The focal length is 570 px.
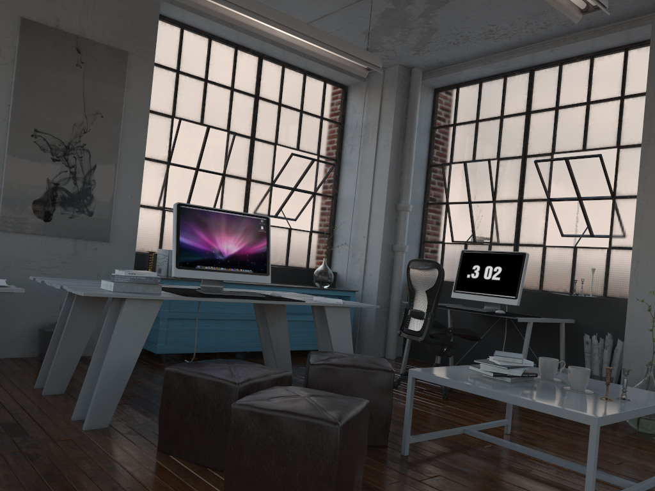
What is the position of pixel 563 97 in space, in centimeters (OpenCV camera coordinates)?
(229, -159, 550)

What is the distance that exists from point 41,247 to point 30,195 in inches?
16.3

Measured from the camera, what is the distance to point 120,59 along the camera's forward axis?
4.83 meters

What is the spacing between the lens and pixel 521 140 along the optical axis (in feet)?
19.1

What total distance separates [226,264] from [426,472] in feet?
6.00

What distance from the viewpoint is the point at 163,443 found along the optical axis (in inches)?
103

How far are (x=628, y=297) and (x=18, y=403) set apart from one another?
443cm

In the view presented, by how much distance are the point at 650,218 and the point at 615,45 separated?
5.57ft

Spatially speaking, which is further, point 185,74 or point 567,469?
point 185,74

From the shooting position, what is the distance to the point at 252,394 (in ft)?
7.39

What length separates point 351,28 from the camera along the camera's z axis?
18.0 ft

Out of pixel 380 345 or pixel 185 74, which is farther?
pixel 380 345

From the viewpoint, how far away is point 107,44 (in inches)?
188

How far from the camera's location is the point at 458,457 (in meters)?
2.99

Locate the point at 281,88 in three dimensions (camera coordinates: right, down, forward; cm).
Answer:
(-51, -192, 631)

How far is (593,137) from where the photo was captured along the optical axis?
17.2 feet

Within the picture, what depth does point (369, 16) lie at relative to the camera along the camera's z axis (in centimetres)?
518

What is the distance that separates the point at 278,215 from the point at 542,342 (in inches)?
128

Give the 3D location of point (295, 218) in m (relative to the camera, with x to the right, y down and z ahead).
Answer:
(-0.39, -0.52, 6.92)

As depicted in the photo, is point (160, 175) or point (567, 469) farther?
point (160, 175)

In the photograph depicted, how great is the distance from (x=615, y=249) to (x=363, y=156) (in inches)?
114

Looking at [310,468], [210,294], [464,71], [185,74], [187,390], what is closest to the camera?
[310,468]

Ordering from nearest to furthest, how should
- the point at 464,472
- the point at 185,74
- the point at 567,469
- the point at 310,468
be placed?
the point at 310,468 < the point at 464,472 < the point at 567,469 < the point at 185,74
